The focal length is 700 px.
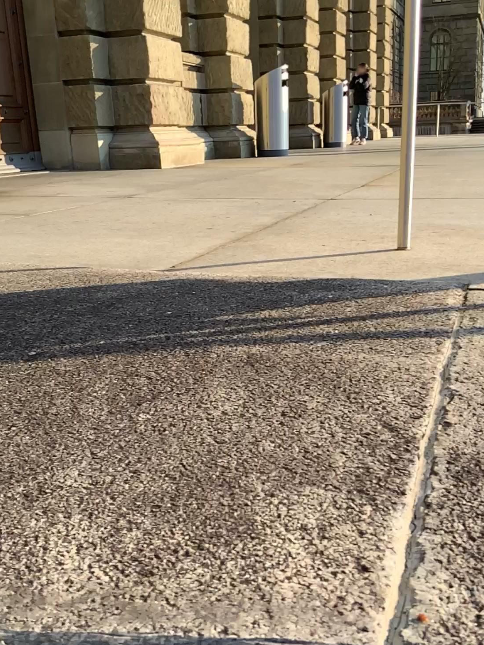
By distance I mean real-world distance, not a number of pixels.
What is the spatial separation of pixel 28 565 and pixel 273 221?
2.83m

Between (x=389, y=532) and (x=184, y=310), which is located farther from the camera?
(x=184, y=310)

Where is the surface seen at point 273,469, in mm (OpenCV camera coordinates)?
(36, 168, 800)

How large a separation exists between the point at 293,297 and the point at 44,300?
1.87 ft

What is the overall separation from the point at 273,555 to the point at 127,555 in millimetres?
138

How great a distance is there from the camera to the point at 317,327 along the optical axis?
1338 millimetres

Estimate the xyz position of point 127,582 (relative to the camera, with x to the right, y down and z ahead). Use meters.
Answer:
(-0.10, 0.23, 0.62)

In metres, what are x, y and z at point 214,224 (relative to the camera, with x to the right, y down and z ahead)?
(-0.13, -0.46, 3.29)

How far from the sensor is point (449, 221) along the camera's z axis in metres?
3.00

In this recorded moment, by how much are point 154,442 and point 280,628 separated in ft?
1.18

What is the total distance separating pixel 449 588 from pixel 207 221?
9.72 feet

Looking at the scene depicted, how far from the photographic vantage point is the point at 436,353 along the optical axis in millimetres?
1151

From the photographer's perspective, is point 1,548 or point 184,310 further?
point 184,310

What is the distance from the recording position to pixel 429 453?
2.68 ft

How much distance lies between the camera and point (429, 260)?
209 cm

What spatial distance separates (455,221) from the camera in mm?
2993

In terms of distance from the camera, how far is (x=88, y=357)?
1210 mm

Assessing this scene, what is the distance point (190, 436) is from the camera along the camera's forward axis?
2.92 ft

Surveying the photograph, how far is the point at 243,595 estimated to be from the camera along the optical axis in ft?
1.97

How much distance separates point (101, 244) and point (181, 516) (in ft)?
6.78
